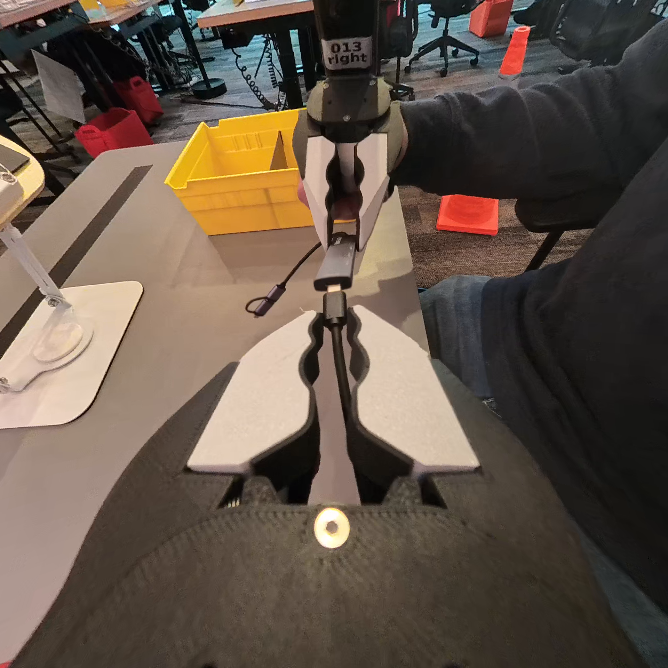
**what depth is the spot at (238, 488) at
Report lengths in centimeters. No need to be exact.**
approximately 6 centimeters

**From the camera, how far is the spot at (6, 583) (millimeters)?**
approximately 248 millimeters

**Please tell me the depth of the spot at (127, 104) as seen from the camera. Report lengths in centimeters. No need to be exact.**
approximately 269 centimeters

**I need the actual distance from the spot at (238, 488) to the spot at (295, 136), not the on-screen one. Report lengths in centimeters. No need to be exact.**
approximately 27 centimeters

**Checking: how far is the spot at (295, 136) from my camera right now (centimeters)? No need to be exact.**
approximately 24 centimeters

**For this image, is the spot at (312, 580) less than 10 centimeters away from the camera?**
yes

